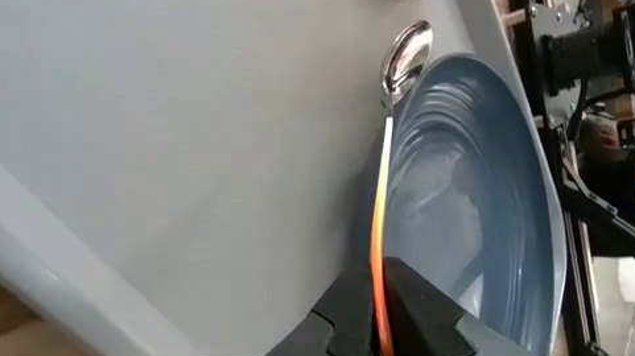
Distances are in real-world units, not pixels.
Distance of point (440, 44) relative to point (321, 136)? No need to be exact.
Answer: 6 inches
How far does the camera sit from point (184, 125)? No need to be exact.
Answer: 6 inches
Is the gap between the camera and point (31, 284) smaller than 6 inches? Yes or no?
Answer: Yes
Of the two, point (321, 136) and point (99, 44), which is closest to the camera?
Answer: Point (99, 44)
Checking: how far is point (440, 44) from my camera right now? No need to be exact.
Answer: 13 inches
17 inches — is point (399, 195) closer than that to the camera? Yes or no?
Answer: Yes
